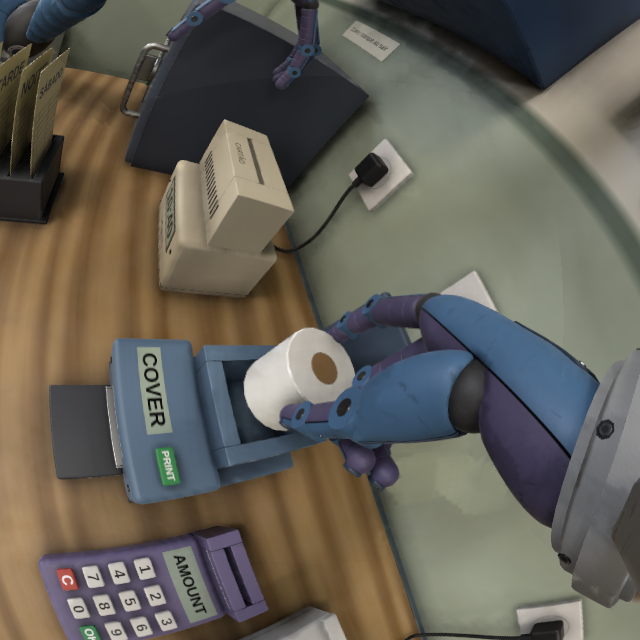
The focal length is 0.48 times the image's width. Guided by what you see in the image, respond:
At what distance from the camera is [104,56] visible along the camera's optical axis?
2.240 feet

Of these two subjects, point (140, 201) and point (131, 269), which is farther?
point (140, 201)

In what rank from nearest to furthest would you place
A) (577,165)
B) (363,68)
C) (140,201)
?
(577,165), (140,201), (363,68)

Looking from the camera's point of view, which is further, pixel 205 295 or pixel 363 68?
pixel 363 68

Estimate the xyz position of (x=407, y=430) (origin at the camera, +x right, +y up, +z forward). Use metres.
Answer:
(0.028, -0.035, 0.092)

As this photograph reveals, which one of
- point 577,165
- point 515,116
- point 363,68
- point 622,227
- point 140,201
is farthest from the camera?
point 363,68

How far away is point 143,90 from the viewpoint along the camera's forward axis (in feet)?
1.60

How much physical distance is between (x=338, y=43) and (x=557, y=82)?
487mm

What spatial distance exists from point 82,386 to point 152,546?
14.7 cm

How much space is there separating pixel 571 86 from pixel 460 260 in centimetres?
26.6

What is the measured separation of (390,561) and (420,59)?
0.74m

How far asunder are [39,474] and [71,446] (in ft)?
0.16

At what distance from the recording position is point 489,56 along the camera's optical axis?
0.26 meters

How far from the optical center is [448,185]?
0.33 m

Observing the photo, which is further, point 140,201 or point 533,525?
point 140,201

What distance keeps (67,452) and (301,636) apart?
26.6cm

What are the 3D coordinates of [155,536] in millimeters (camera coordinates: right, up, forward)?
(-146, -192, 200)

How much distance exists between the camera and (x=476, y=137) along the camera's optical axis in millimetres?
296

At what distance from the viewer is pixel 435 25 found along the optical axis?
315 mm

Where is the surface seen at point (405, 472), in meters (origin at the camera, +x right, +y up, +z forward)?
(0.110, -0.196, 0.356)

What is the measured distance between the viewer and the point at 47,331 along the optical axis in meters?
0.22

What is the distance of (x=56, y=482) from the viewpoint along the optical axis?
168 mm

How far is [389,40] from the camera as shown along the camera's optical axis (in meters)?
0.38
